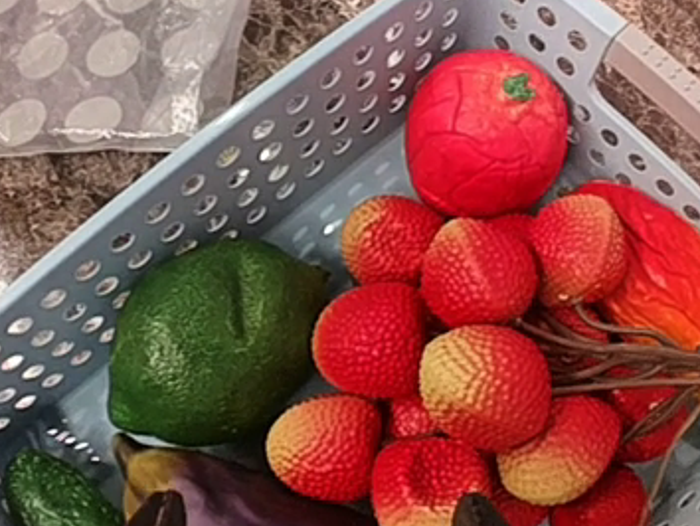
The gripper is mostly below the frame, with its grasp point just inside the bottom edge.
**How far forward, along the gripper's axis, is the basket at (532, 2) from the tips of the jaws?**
0.180 m

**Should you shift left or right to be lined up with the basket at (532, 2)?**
right

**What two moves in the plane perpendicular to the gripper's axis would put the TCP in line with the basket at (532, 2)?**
right by 0.079 m and up by 0.045 m

